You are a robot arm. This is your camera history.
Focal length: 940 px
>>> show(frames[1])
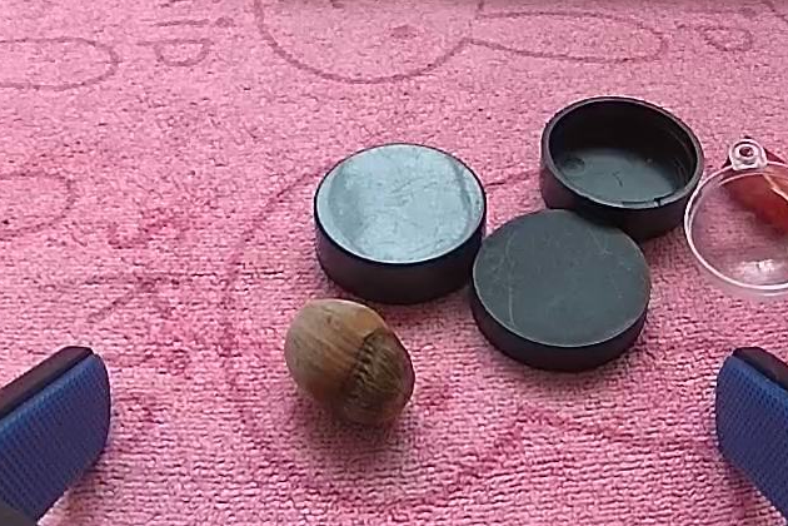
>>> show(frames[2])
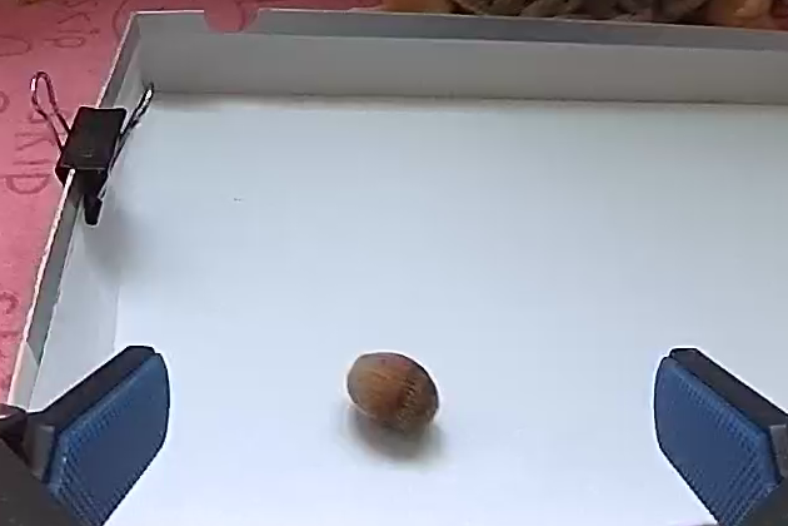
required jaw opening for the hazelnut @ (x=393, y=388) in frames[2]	2.3 cm
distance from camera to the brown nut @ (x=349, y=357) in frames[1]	14.7 cm
